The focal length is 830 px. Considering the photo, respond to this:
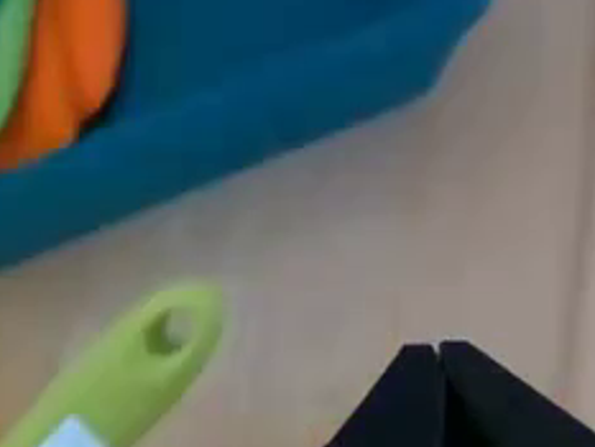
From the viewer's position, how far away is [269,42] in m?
0.26

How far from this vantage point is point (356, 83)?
22.0 cm

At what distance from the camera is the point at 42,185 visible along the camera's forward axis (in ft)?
0.66

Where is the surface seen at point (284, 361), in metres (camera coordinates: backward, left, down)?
(-0.231, 0.003, 0.038)

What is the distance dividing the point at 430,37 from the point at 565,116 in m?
0.07

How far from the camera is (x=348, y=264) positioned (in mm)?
239

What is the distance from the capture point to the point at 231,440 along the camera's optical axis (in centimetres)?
22.6

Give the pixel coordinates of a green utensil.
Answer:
(80, 417)

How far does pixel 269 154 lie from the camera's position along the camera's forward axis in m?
0.25

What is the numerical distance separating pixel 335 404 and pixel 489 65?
0.11 meters

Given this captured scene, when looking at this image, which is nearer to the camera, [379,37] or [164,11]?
[379,37]

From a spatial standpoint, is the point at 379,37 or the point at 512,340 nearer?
the point at 379,37

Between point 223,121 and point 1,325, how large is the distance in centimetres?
9.0

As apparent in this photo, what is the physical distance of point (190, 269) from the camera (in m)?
0.24

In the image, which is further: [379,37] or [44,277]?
[44,277]

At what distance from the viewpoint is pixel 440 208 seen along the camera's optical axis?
24.2cm

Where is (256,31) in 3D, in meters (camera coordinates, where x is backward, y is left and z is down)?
(-0.261, 0.012, -0.060)

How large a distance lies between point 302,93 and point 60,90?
81 mm
